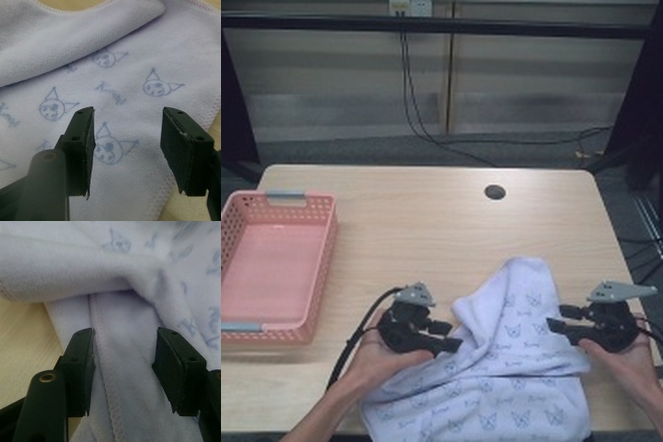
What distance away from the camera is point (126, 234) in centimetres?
17.4

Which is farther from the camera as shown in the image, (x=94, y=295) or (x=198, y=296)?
(x=198, y=296)

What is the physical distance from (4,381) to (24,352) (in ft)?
0.063

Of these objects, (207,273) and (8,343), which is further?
(207,273)

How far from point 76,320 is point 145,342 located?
1.58 inches

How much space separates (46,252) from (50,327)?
4.6 centimetres

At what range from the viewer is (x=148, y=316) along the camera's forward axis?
0.131 metres

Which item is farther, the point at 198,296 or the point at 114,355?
the point at 198,296

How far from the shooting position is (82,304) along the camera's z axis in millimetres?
117

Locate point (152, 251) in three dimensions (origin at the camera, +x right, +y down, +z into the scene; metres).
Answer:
(0.036, -0.069, 0.173)

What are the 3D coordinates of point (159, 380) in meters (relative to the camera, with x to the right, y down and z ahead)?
(0.023, 0.023, 0.095)

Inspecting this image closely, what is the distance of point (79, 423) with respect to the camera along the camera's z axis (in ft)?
0.289

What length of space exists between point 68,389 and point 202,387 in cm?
4.9

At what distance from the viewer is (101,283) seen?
0.341ft

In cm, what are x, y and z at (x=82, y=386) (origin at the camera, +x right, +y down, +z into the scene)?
(-1.0, 2.0, 7.1)

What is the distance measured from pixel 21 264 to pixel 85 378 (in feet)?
0.176

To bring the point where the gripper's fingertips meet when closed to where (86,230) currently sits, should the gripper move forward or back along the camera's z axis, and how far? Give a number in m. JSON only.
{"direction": "forward", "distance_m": 0.048}

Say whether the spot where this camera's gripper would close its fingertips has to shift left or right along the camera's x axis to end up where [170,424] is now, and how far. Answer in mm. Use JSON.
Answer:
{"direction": "right", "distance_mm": 22}

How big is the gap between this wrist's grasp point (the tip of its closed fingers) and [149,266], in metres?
0.056

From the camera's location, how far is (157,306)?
0.137 metres

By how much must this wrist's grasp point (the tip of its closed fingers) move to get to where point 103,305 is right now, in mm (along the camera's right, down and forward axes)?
(-11, -23, 7)

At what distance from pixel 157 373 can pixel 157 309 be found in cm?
5.3

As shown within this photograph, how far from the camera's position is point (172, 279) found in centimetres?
14.2

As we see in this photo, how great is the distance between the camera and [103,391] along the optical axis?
3.72 inches

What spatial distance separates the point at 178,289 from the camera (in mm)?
141

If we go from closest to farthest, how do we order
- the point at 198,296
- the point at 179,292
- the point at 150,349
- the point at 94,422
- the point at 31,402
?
the point at 31,402, the point at 94,422, the point at 150,349, the point at 179,292, the point at 198,296

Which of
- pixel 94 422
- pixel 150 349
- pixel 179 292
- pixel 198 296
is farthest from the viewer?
pixel 198 296
